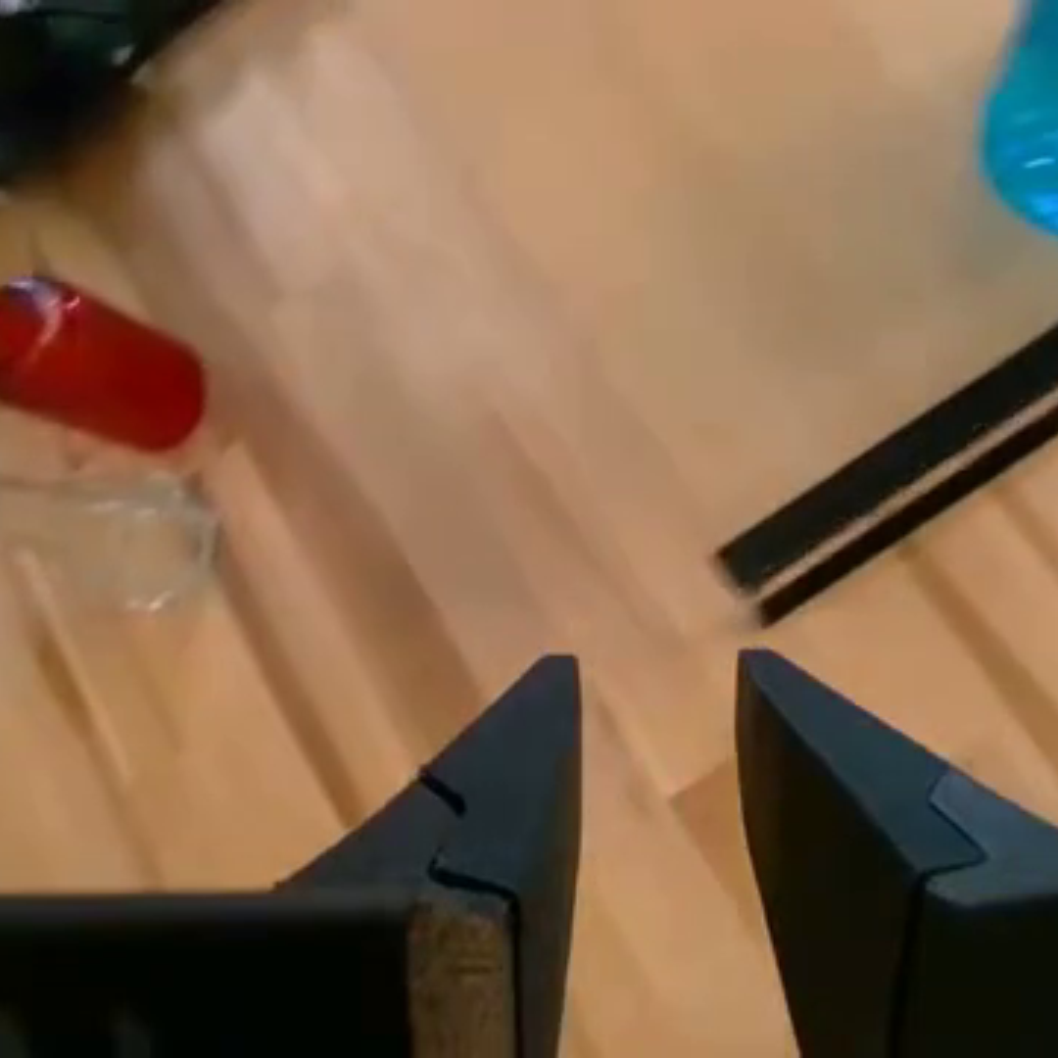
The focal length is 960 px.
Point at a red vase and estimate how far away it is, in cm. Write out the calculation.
Pixel: (83, 365)
Endpoints: (41, 413), (84, 291)
Size in the image = sqrt((84 - 41)**2 + (413 - 291)**2) = 129 px
Actual size ~ 5.5 cm
Depth = focal length * actual size / size in the image = 960 * 5.5 / 129 = 40.9 cm
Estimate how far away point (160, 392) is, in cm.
44.5
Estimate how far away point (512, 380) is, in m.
0.44
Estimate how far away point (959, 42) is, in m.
0.27
